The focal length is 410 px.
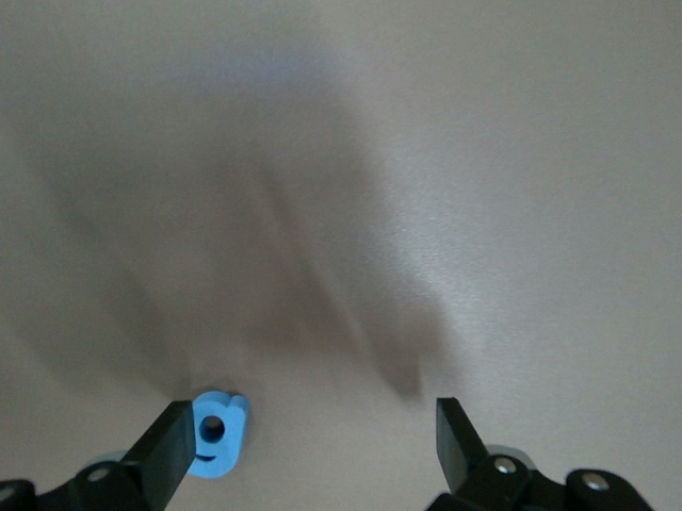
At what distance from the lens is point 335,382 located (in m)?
0.17

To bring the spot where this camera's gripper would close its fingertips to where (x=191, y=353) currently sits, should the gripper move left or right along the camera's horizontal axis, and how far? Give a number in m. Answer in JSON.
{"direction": "left", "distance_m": 0.049}

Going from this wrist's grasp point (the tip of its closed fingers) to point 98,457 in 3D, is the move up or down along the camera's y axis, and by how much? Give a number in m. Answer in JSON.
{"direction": "down", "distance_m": 0.021}

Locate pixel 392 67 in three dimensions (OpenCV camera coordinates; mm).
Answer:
(18, -69, 149)

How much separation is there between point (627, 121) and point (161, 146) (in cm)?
17.4

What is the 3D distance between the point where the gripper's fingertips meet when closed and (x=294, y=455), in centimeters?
2.5

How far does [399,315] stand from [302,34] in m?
0.11

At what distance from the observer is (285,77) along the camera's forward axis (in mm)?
149

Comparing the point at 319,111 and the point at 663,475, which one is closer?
the point at 319,111

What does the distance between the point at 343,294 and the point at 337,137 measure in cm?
5.9

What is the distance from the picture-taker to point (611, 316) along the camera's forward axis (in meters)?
0.17

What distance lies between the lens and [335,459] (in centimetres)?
17.0

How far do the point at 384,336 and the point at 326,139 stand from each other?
0.259 feet

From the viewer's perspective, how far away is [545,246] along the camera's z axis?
16.0 centimetres

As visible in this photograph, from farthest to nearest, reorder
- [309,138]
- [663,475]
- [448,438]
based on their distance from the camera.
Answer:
[663,475] → [309,138] → [448,438]

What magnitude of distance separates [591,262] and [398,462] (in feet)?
0.37

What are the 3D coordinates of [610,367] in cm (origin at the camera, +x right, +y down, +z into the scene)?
(11.0, 4.6, 16.8)

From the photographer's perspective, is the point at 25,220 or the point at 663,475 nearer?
the point at 25,220

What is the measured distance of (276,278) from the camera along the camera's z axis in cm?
15.9

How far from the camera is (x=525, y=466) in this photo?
0.10m

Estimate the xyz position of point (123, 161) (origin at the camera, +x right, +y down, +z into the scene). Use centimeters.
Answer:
(-8.1, -3.5, 15.1)

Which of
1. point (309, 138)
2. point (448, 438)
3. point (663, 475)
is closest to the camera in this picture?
point (448, 438)

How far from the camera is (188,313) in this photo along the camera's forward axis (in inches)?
6.29

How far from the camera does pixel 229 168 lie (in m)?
0.15

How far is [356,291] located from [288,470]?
0.08 m

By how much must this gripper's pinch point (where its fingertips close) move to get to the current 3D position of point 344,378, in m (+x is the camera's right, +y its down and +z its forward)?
(0.011, -0.011, 0.002)

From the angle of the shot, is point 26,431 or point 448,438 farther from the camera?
point 26,431
